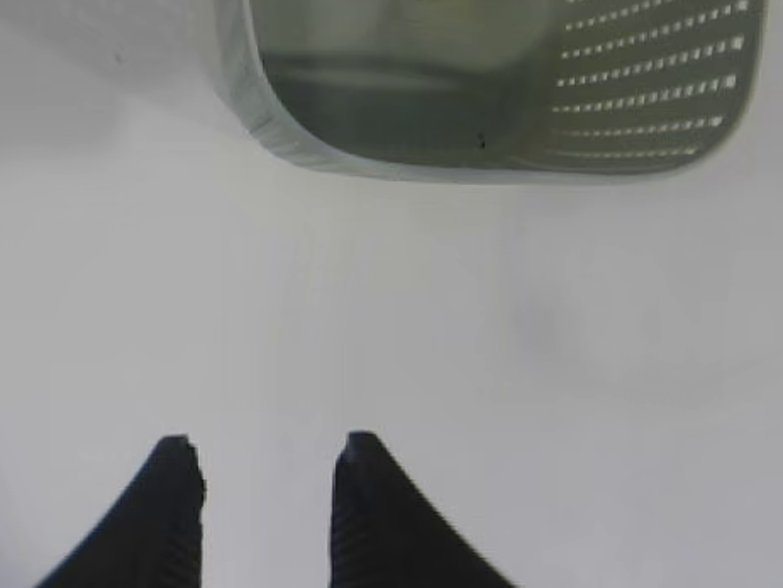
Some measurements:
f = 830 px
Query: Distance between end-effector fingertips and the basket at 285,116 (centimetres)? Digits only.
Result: 11.3
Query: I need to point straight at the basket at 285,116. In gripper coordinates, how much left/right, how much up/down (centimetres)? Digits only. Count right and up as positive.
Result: [0.8, 2.5]
